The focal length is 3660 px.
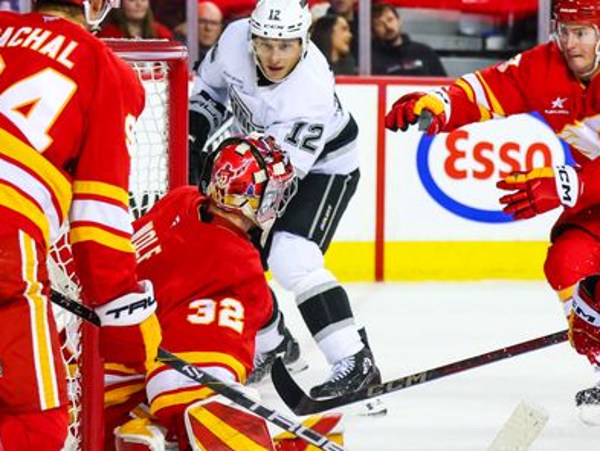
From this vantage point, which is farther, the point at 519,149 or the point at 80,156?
the point at 519,149

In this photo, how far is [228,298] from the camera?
6.69 metres

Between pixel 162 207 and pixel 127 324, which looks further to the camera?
pixel 162 207

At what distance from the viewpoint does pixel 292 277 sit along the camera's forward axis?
914 cm

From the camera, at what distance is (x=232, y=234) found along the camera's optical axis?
6.93 metres

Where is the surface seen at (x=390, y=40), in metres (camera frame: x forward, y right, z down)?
(14.94, 0.37, -0.75)

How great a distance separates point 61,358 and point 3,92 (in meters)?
0.45

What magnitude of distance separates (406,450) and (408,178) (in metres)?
6.37

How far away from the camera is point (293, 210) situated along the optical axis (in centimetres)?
934

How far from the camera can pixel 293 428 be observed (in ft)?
20.7

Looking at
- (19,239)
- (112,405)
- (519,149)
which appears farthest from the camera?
(519,149)

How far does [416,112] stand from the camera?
9.17m

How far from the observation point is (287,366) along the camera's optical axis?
1008cm

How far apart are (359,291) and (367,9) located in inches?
66.2

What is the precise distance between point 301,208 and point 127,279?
3.76 m

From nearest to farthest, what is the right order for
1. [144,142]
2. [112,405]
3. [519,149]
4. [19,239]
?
[19,239], [112,405], [144,142], [519,149]

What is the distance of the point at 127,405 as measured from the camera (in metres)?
6.66

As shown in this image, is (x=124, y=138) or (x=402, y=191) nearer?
(x=124, y=138)

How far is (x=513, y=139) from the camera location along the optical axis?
14.2m

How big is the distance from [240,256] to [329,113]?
8.03 feet

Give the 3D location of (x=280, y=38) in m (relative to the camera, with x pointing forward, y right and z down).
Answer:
(8.93, -0.05, -0.45)

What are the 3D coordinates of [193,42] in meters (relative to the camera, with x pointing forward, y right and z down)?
(14.73, -0.43, -0.74)

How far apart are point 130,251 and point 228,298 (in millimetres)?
1081
